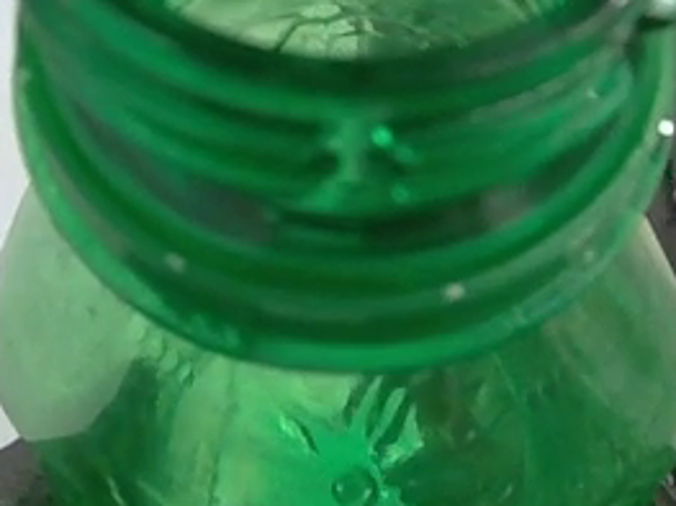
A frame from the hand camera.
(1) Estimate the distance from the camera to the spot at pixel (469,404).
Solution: 88 mm
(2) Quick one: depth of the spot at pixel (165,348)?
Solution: 87 mm
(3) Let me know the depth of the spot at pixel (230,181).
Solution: 74 mm
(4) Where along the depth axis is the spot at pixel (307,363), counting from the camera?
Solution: 82 mm
